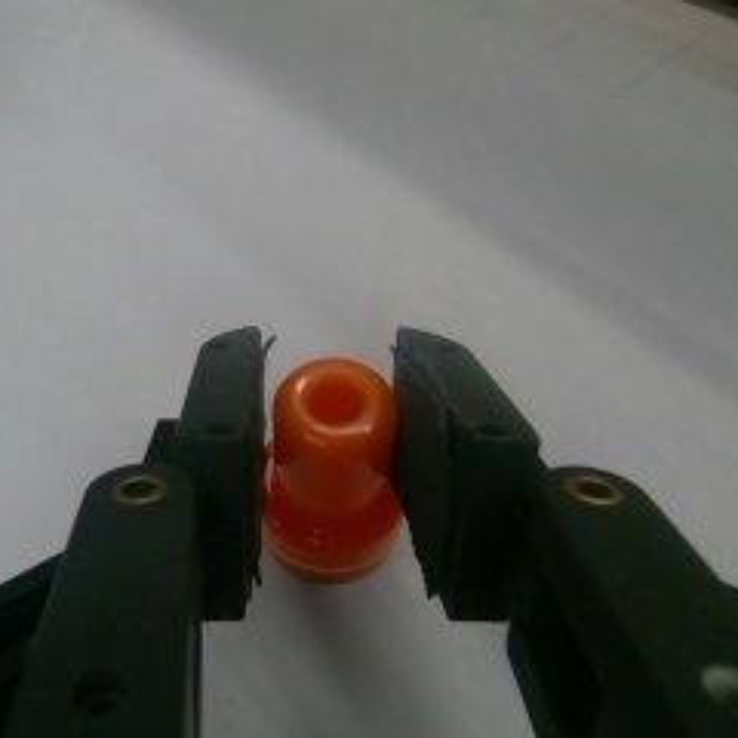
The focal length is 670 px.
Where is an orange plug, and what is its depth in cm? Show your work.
Position in the image: (333, 515)
Endpoints: (332, 361), (332, 582)
Size in the image = 582 - 361 = 221 px
Physical size ≈ 3.5 cm
Depth = focal length · physical size / size in the image = 670 · 3.5 / 221 = 10.6 cm
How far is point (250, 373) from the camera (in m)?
0.092
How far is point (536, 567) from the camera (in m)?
0.069
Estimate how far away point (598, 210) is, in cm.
17.1
